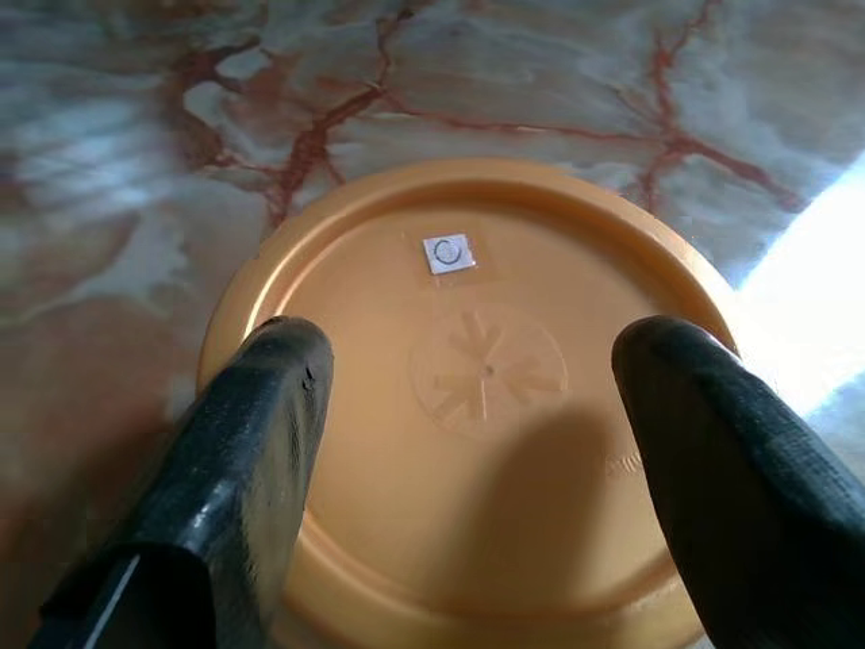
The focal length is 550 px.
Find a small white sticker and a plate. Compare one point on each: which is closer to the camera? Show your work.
Small white sticker: pixel (449, 254), depth: about 14.2 cm
Plate: pixel (473, 404), depth: about 11.9 cm
Compare the depths: 11.9 < 14.2
Closer: plate
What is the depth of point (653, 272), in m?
0.140
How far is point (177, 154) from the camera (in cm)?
23.3
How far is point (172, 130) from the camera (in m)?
0.242
